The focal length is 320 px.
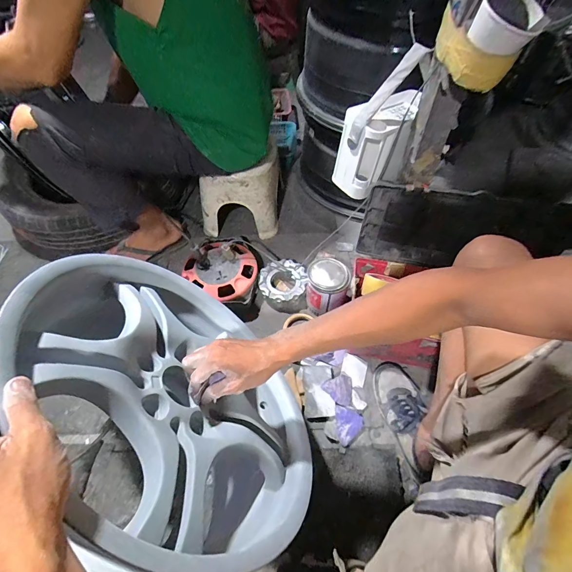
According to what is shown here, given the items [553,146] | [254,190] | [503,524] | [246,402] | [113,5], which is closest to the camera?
[503,524]

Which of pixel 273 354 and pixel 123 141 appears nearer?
pixel 273 354

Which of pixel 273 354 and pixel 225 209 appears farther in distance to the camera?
pixel 225 209

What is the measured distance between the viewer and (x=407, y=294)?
37.6 centimetres

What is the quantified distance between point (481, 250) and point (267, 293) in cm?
50.2

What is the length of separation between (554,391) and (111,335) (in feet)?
2.037

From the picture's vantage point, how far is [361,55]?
71.7cm

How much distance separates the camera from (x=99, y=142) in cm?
64.8

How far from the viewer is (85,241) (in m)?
0.908

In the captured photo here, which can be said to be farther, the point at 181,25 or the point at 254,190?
the point at 254,190

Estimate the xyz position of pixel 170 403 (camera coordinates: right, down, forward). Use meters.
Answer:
(-0.152, 0.154, 0.426)

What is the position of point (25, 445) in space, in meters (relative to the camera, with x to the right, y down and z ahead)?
(-0.181, 0.111, 0.225)

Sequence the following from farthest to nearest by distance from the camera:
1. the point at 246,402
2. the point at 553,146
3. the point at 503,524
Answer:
the point at 553,146, the point at 246,402, the point at 503,524

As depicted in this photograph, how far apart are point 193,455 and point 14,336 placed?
23.1 centimetres

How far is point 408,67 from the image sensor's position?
1.730ft

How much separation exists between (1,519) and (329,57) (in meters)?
0.936

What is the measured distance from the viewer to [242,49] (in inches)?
26.06

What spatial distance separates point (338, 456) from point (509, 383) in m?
0.371

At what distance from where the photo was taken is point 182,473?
1.221 feet

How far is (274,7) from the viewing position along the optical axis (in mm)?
1098

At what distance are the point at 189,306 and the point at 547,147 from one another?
115.5cm

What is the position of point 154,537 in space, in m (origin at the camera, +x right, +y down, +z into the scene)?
(-0.124, 0.238, 0.306)

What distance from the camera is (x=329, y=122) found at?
2.838ft
